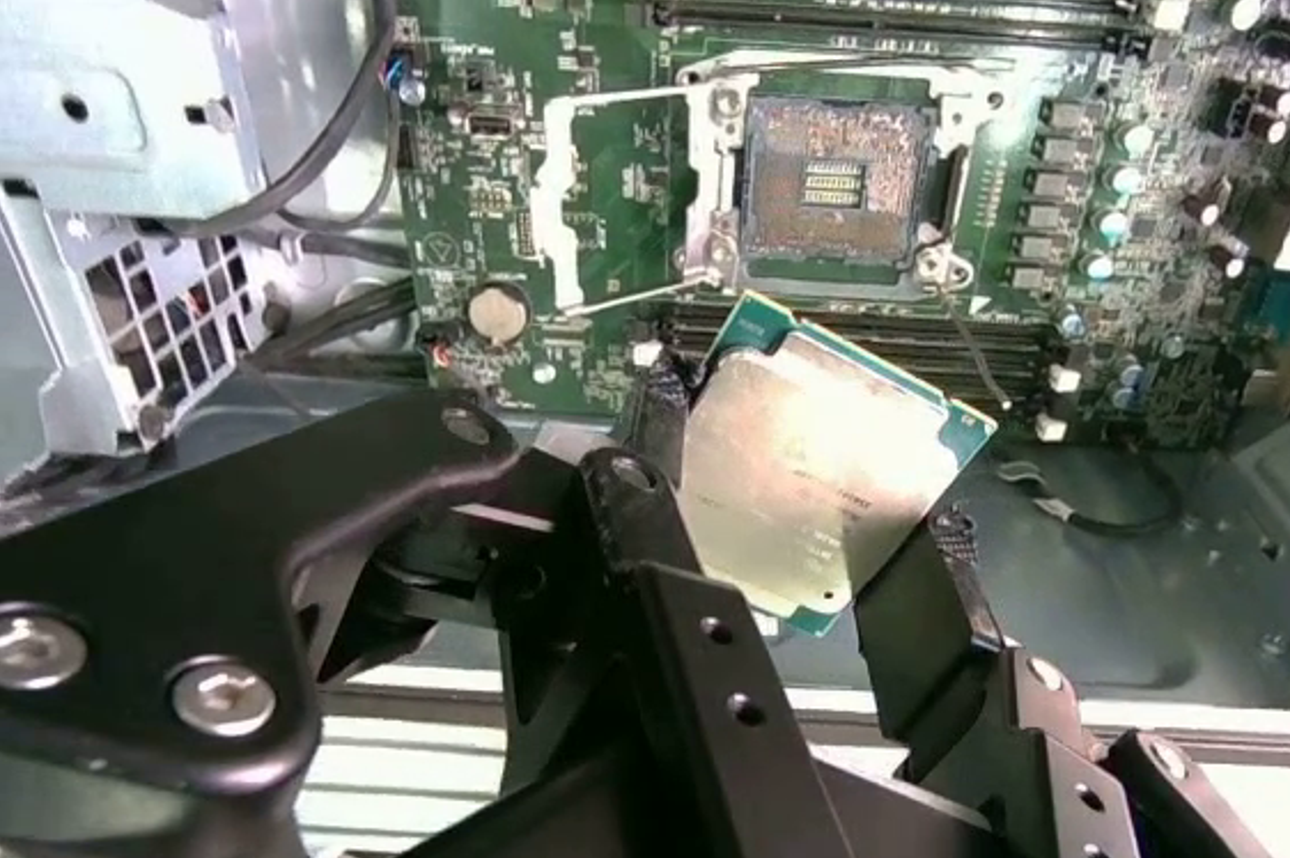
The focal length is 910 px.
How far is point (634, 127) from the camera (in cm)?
28.8
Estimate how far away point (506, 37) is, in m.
0.27
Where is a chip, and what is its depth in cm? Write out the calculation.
Pixel: (836, 453)
Edges: (689, 411), (909, 534)
Span in pixels = sqrt((909 - 689)**2 + (534 - 411)**2) = 252 px
True span ~ 4.2 cm
Depth = focal length * true span / span in pixels = 910 * 4.2 / 252 = 15.2 cm
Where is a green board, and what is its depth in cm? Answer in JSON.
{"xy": [1100, 248], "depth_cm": 30.6}
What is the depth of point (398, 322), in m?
0.35
